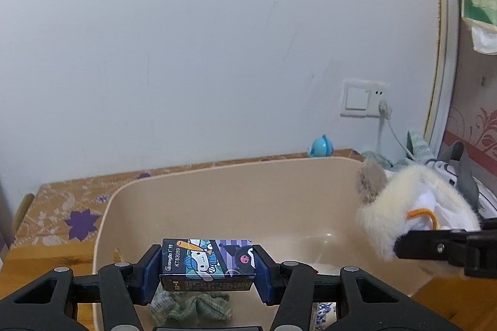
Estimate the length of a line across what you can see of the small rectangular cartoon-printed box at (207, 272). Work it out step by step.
Actual size ≈ 2.7 cm
Edges: (207, 291), (208, 239)
Apparent size = sqrt((208 - 207)^2 + (291 - 239)^2) = 52 px
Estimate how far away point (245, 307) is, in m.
0.275
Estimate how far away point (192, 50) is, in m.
0.459
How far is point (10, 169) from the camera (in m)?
0.481
